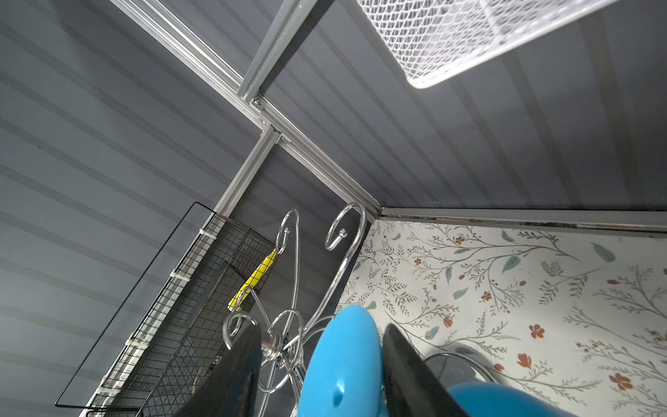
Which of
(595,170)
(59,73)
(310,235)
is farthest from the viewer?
(310,235)

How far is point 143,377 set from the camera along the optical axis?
442 mm

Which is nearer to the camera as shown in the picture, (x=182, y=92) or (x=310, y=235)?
(x=182, y=92)

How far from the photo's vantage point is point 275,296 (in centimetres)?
58.2

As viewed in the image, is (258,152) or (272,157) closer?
(258,152)

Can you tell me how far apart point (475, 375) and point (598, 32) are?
39.5 centimetres

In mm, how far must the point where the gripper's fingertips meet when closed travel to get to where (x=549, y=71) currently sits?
326

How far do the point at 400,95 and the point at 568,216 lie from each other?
314 millimetres

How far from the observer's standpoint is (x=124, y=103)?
0.436 meters

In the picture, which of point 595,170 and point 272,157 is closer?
point 595,170

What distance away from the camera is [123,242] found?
43.4 centimetres

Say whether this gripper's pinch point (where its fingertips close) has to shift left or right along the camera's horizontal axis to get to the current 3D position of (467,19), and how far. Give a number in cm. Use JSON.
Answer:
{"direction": "right", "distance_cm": 8.0}

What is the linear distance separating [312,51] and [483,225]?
1.386ft

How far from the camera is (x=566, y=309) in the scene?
305 millimetres

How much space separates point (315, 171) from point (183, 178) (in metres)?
0.310

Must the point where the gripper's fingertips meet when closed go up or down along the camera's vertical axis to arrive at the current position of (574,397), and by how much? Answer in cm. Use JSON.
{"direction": "down", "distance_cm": 15.5}

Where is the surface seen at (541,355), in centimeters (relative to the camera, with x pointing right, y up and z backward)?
(28.3, -18.3, -30.1)

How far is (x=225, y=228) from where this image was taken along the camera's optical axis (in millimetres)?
511

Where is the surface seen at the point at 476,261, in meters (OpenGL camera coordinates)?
(0.278, -0.097, -0.419)

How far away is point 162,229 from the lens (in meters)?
0.465

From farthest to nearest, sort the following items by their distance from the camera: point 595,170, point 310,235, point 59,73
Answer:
point 310,235
point 59,73
point 595,170

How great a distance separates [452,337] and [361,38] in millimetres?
448

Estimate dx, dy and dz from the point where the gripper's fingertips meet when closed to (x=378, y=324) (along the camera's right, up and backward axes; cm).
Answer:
(12.4, -19.3, -40.9)

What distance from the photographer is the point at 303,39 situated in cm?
35.1

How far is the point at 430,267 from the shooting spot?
47.9 centimetres

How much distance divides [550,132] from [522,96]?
2.48 inches

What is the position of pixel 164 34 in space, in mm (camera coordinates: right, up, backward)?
(-302, 306, -451)
